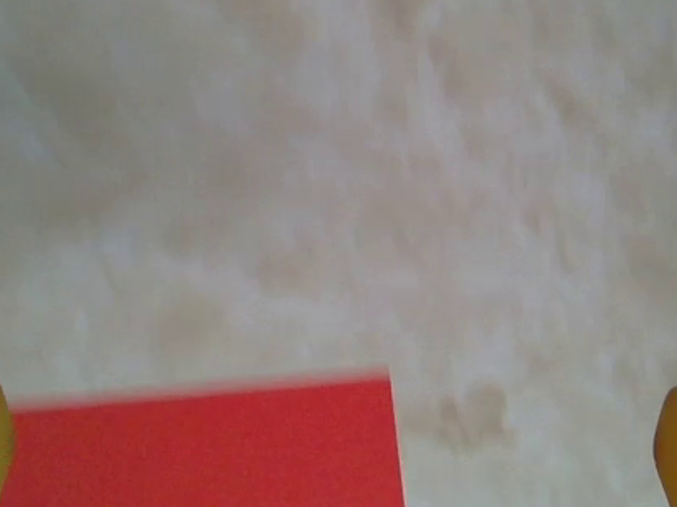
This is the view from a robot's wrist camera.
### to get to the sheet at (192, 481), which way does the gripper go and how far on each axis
Left by 5 centimetres; down by 12 centimetres; forward by 8 centimetres

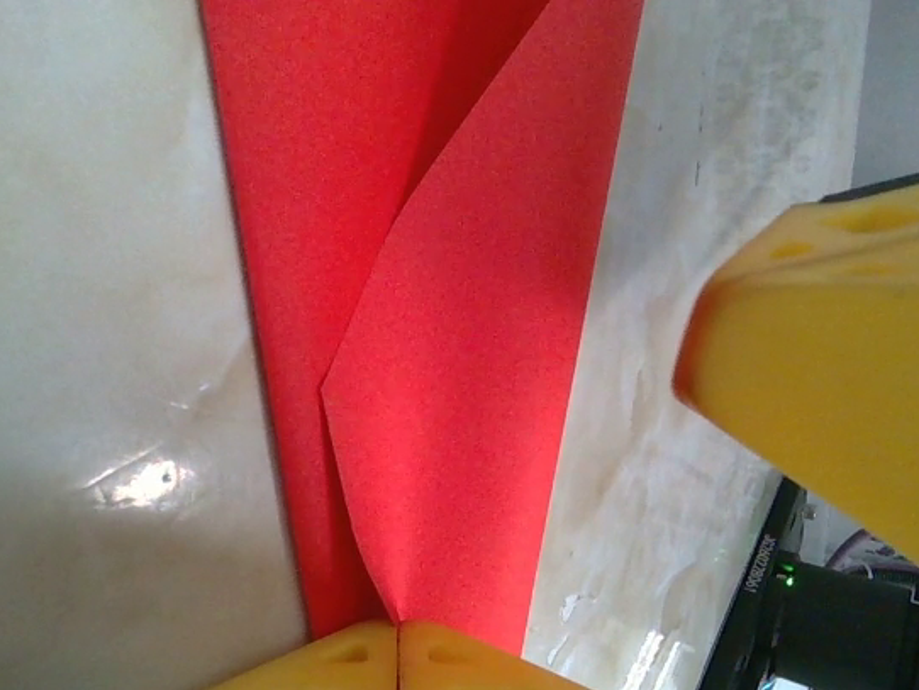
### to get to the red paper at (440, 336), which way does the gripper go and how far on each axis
Right by 1 centimetre; up by 4 centimetres; forward by 2 centimetres

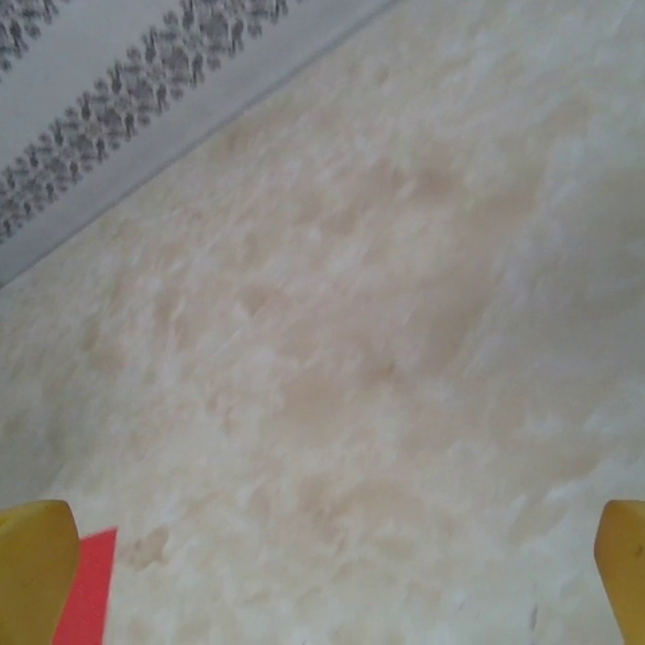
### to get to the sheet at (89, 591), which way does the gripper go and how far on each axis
Left by 19 centimetres; down by 28 centimetres; forward by 21 centimetres

